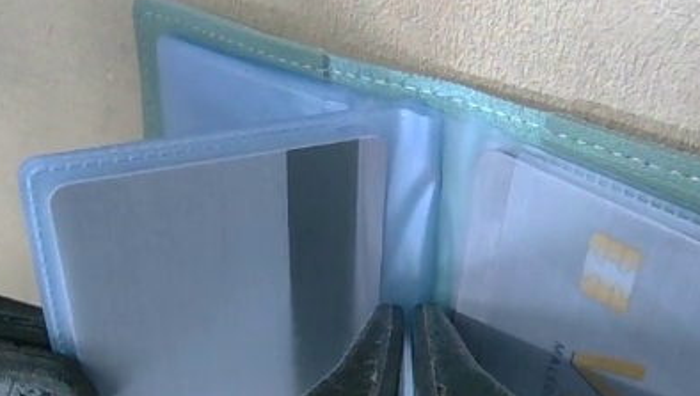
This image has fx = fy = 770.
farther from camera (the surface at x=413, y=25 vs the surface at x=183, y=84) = The surface at x=183, y=84
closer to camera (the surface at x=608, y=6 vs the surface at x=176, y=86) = The surface at x=608, y=6
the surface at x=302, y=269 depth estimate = 5.4 inches
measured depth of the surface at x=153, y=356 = 5.2 inches
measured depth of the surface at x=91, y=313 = 4.9 inches
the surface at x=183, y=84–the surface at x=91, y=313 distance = 2.7 inches
